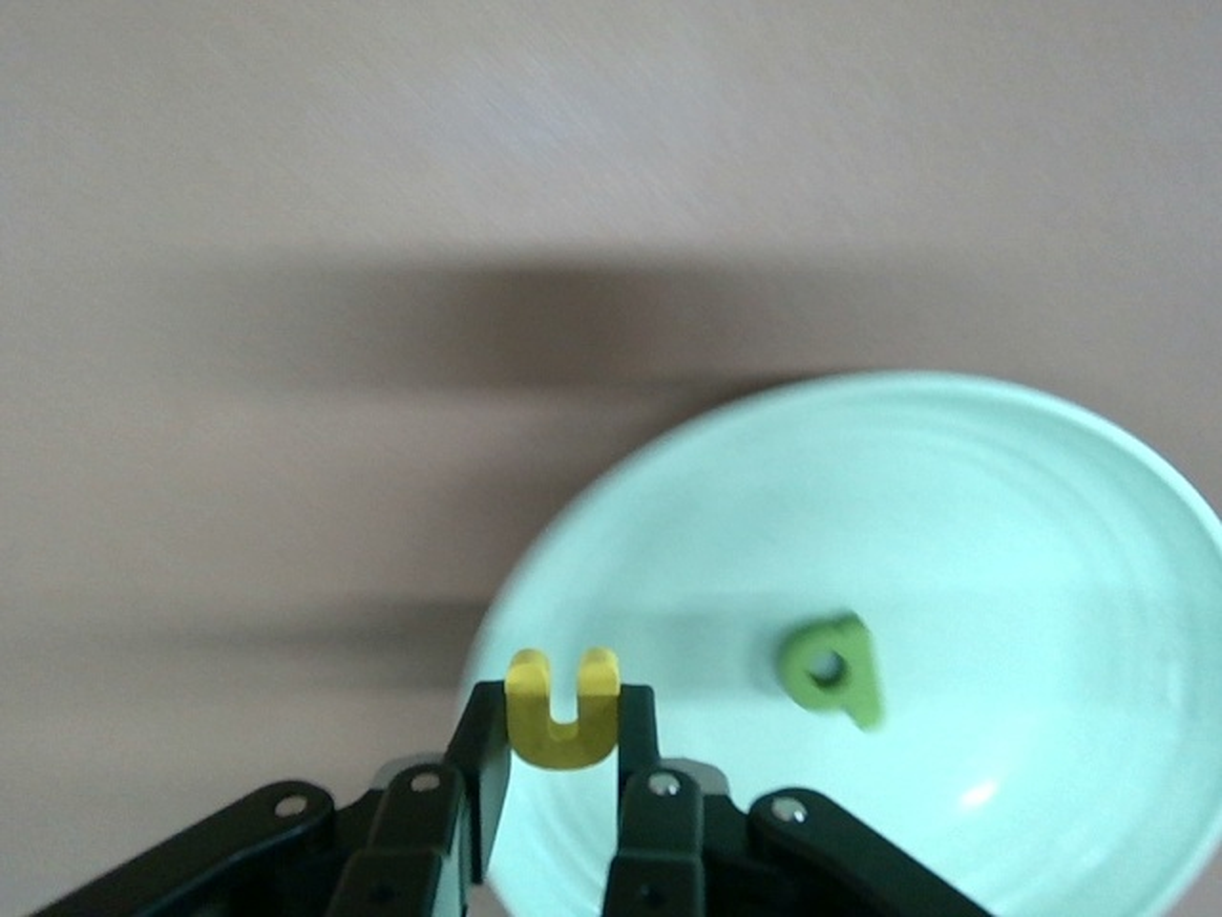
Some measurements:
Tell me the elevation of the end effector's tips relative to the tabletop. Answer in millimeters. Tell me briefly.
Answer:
The fingertips are 37 mm off the tabletop.
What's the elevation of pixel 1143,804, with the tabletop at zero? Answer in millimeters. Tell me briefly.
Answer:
Measured up from the tabletop, pixel 1143,804 is at 15 mm.
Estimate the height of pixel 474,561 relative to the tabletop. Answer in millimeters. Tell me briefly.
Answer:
Pixel 474,561 is 0 mm above the tabletop.
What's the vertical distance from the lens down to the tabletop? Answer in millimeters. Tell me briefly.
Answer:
The lens's height over the tabletop is 177 mm.
